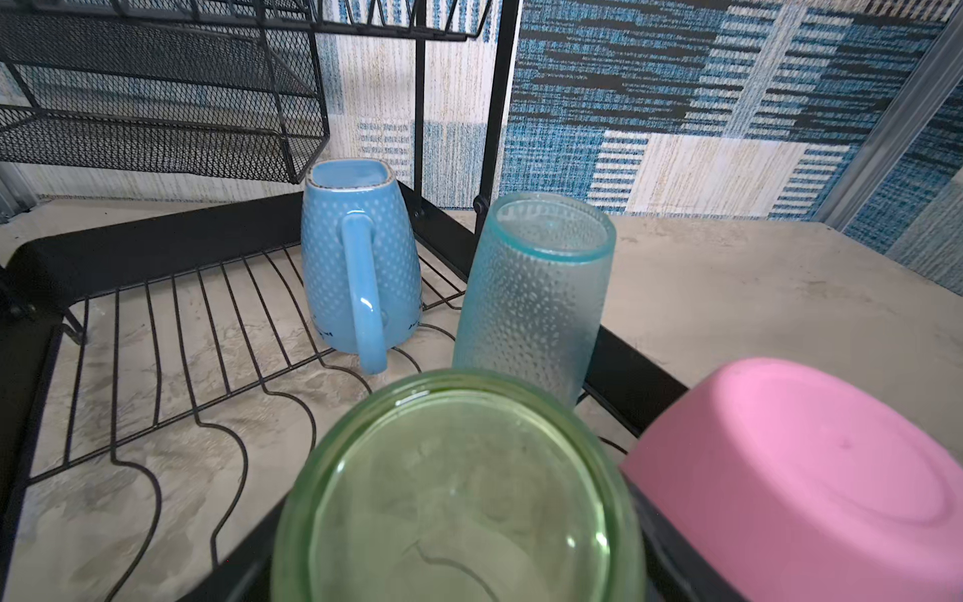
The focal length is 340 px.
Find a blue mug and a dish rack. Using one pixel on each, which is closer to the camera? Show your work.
Blue mug: at (359, 254), depth ≈ 18.2 cm
Dish rack: at (112, 295), depth ≈ 26.3 cm
Comparison: 18.2 < 26.3
Closer to the camera: blue mug
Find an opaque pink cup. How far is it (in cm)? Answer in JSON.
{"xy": [800, 483], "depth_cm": 8.0}
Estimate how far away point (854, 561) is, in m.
0.074
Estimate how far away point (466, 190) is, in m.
0.496
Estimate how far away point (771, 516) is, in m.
0.083
